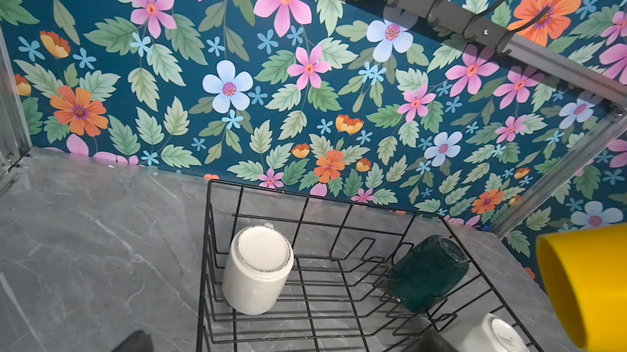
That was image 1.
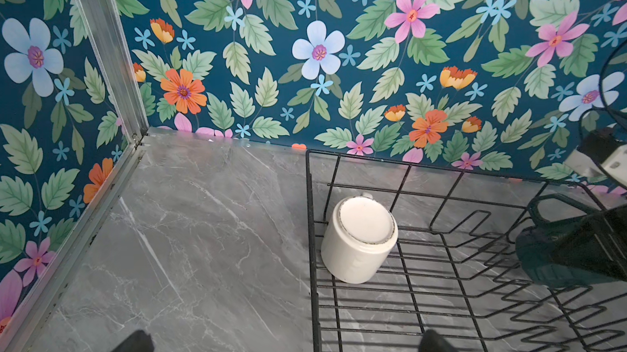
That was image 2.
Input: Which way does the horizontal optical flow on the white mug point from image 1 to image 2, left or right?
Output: right
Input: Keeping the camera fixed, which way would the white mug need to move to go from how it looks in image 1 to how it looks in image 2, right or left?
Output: right
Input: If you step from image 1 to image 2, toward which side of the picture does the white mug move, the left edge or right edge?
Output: right edge
